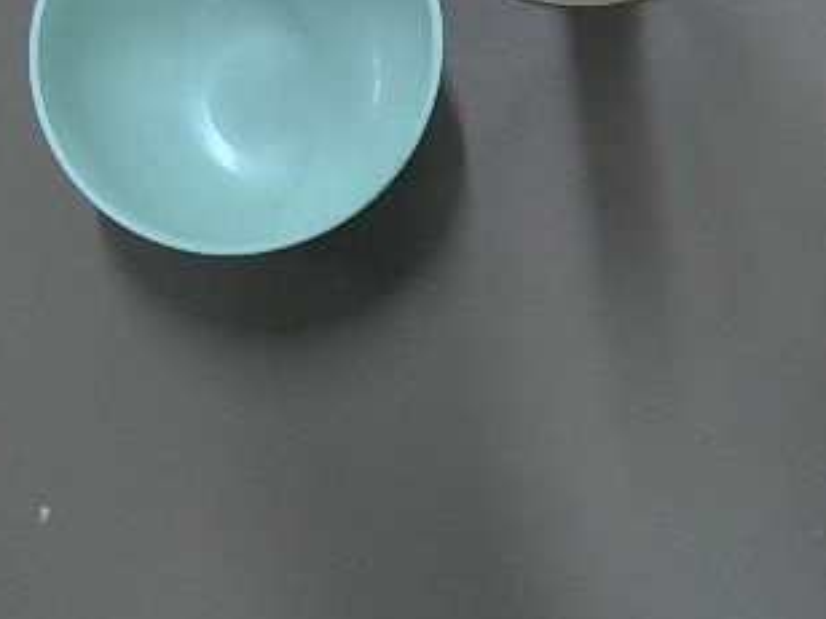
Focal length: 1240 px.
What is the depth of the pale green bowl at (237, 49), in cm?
40.1
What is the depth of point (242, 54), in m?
0.44
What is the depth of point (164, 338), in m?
0.45
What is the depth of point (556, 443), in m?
0.44
